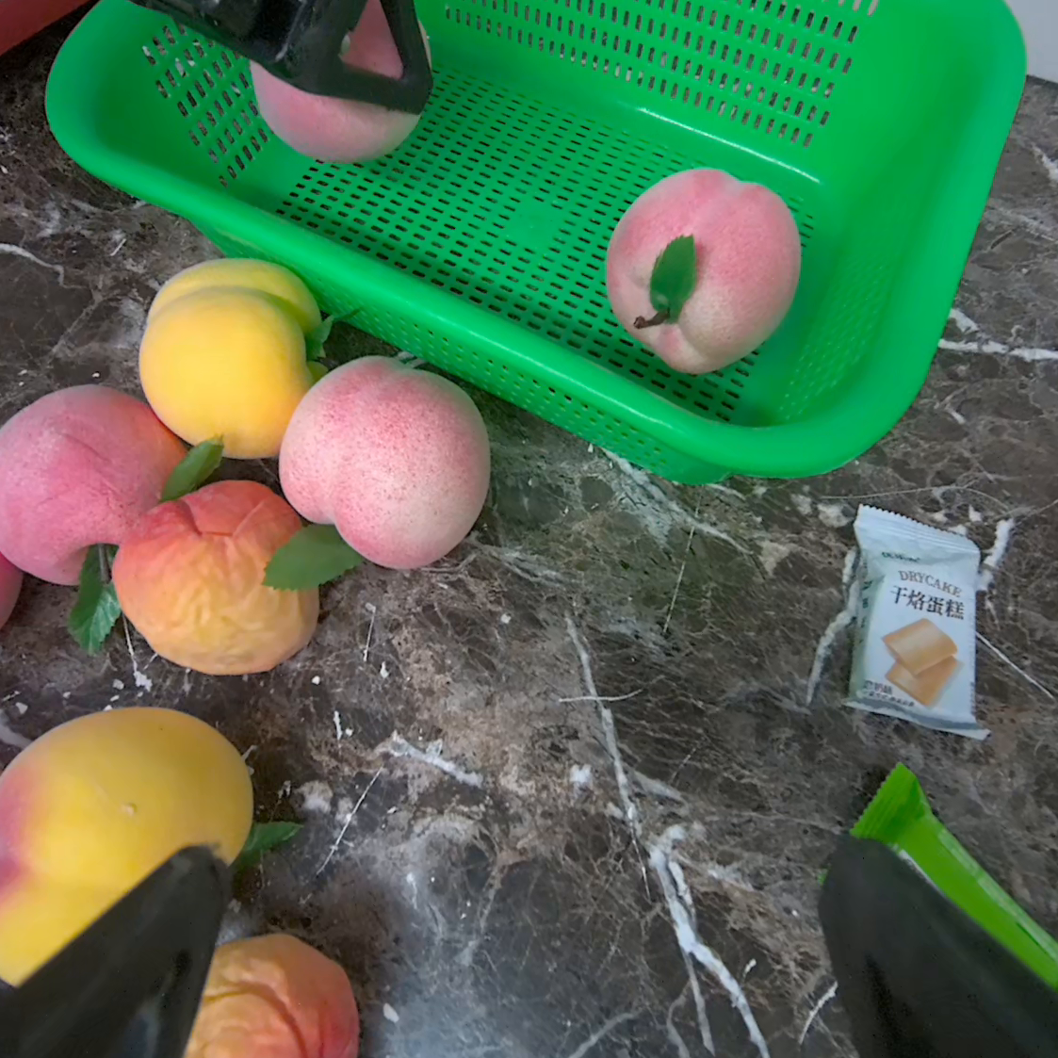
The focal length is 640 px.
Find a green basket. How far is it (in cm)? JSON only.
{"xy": [810, 73], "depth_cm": 32.8}
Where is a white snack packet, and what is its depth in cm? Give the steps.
Location: (918, 562)
Edges: (917, 723), (926, 526)
Size in pixels = √((926 - 917)² + (723 - 526)²) = 197 px
True size ≈ 8.2 cm
Distance from the camera = focal length × true size / size in pixels = 640 × 8.2 / 197 = 26.6 cm
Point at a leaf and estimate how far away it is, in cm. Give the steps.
Location: (202, 461)
Edges: (167, 502), (219, 441)
Size in pixels = √((219 - 167)² + (502 - 441)²) = 80 px
True size ≈ 3.0 cm
Distance from the camera = focal length × true size / size in pixels = 640 × 3.0 / 80 = 24.0 cm
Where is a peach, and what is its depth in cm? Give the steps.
Location: (735, 218)
Edges: (631, 206), (778, 325)
Size in pixels = √((778 - 631)² + (325 - 206)²) = 189 px
True size ≈ 7.8 cm
Distance from the camera = focal length × true size / size in pixels = 640 × 7.8 / 189 = 26.4 cm
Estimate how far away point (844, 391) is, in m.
0.219
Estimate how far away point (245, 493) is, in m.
0.251
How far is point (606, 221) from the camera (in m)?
0.352
